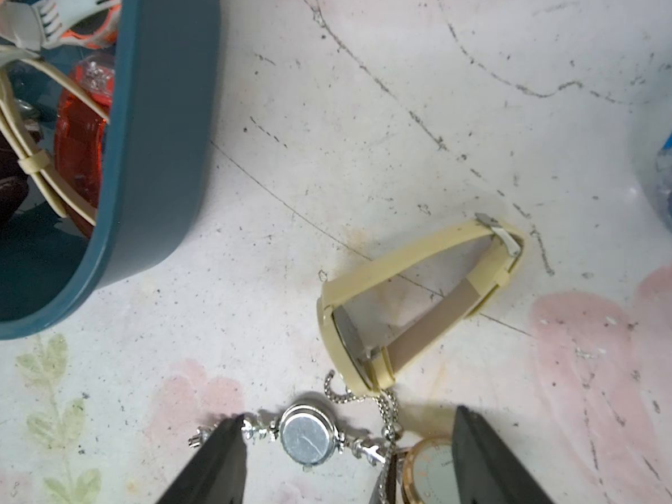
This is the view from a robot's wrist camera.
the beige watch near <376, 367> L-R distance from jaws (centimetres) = right 1
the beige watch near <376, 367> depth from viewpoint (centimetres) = 15
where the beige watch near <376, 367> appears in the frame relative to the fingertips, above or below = above
